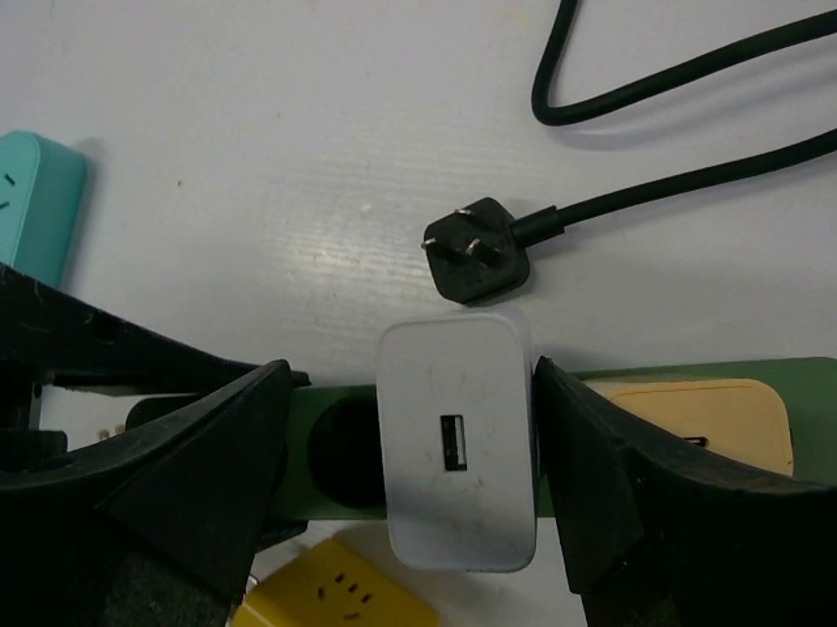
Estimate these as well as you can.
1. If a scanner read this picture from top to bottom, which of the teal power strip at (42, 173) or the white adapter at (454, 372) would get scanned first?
the teal power strip
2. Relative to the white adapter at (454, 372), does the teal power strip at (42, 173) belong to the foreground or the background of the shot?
the background
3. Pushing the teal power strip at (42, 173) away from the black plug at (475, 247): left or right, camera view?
left
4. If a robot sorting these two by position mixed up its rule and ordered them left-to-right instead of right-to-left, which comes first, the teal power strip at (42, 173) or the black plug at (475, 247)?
the teal power strip
